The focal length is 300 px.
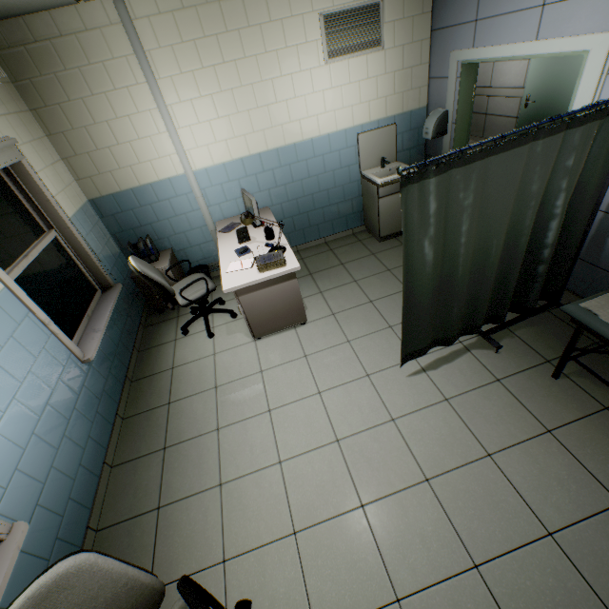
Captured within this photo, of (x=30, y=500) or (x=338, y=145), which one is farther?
(x=338, y=145)

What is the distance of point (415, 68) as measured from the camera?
405cm

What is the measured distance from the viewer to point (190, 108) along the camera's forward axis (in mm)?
3664

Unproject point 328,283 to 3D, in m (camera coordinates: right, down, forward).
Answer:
(0.34, -0.30, 4.26)

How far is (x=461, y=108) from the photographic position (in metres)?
3.86

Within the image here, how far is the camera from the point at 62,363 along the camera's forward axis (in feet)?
8.47

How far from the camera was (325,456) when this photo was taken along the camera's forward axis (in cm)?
245

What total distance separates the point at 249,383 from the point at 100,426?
139cm

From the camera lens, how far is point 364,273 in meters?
4.27

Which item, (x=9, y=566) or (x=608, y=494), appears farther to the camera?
(x=608, y=494)

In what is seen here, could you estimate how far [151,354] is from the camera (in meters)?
3.82

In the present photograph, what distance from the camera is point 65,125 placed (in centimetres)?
345

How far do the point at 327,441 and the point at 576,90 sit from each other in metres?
3.60

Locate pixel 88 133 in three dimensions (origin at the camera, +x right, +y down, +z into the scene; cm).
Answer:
(-252, -199, 355)

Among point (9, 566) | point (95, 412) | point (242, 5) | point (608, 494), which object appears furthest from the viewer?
point (242, 5)

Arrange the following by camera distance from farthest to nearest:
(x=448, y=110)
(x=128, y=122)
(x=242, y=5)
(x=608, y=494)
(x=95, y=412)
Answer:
(x=448, y=110) → (x=128, y=122) → (x=242, y=5) → (x=95, y=412) → (x=608, y=494)

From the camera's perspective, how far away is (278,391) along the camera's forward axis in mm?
3023

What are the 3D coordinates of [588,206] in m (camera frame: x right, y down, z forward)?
(2.27, -0.78, 2.43)

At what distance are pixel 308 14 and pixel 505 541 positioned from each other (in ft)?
16.9

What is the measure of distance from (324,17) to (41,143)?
11.4 feet

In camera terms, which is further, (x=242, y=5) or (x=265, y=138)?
(x=265, y=138)

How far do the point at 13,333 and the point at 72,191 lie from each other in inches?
86.8

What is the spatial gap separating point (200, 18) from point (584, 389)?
5.10 metres
